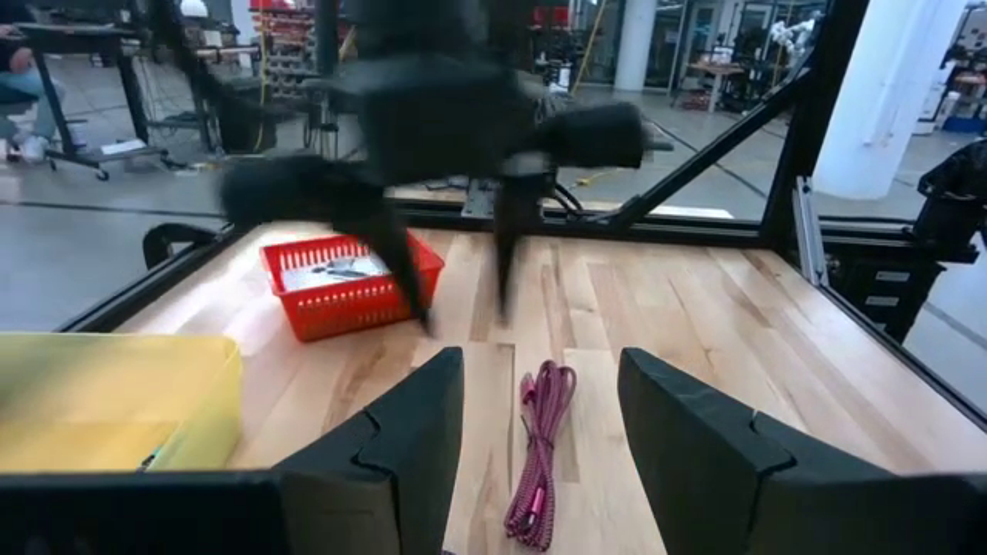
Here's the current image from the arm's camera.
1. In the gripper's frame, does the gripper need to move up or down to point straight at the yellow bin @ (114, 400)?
down
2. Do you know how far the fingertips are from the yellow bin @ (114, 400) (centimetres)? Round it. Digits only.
37
